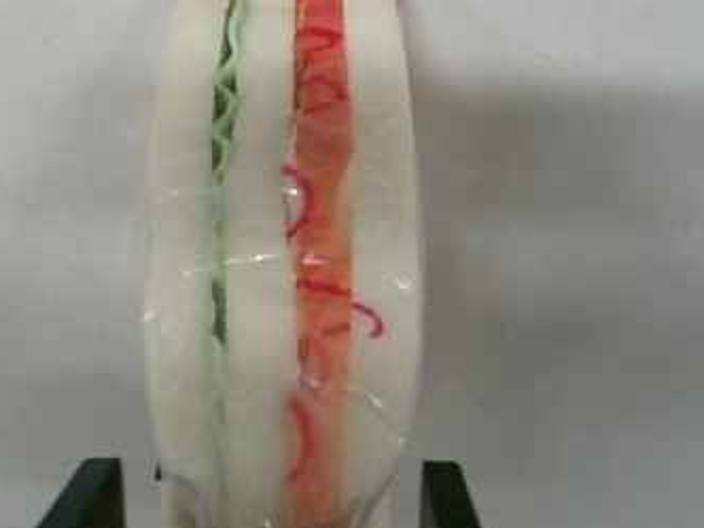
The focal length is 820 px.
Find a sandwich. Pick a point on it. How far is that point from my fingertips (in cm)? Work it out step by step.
Where the fingertips would meet: at (275, 495), depth ≈ 16.3 cm
Sandwich: at (285, 327), depth ≈ 13.9 cm
Ahead = object depth - fingertip depth = 13.9 - 16.3 = -2.4 cm
Right of the fingertips ≈ 0.3 cm
Down from the fingertips ≈ -3.6 cm
Straight-line distance = sqrt(ahead^2 + right^2 + down^2) = sqrt((-2.4)^2 + 0.3^2 + (-3.6)^2) = 4.3 cm
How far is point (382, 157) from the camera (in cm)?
15.4
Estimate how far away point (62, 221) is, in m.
0.207
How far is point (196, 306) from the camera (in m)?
0.142
